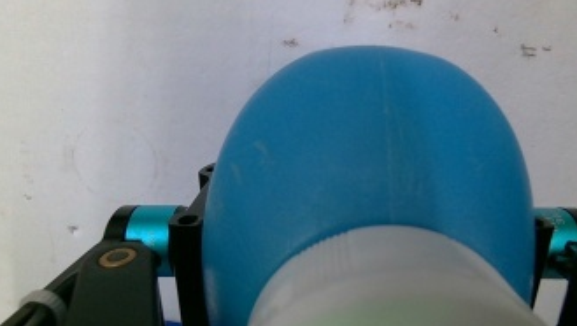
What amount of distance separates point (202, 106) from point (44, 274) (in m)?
0.156

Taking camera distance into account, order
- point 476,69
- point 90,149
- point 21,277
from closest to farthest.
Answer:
1. point 476,69
2. point 90,149
3. point 21,277

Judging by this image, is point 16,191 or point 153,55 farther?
point 16,191

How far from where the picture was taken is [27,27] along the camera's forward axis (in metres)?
0.214

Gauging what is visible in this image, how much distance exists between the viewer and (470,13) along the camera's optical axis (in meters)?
0.195

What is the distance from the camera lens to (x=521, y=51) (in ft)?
0.647

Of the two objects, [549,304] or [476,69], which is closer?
[476,69]

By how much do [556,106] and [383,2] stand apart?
0.111 m

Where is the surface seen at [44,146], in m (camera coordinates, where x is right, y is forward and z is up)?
(-0.142, 0.230, 0.010)

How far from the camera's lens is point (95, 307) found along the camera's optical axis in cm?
7.1

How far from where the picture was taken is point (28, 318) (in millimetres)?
78

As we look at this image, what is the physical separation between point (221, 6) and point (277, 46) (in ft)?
0.116

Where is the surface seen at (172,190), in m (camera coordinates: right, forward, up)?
(-0.069, 0.231, -0.016)

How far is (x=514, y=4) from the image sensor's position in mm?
192

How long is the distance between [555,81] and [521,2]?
1.82 inches

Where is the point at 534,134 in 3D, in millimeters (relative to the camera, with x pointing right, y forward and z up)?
(138, 207, 16)

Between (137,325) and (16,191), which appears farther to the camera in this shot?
(16,191)

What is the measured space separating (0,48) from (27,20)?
0.023 metres

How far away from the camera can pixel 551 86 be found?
20.0 cm

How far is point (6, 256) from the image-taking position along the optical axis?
0.250 m

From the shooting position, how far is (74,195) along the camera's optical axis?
0.236 m

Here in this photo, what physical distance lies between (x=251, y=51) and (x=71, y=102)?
0.352ft

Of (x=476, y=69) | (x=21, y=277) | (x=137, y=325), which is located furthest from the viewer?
(x=21, y=277)
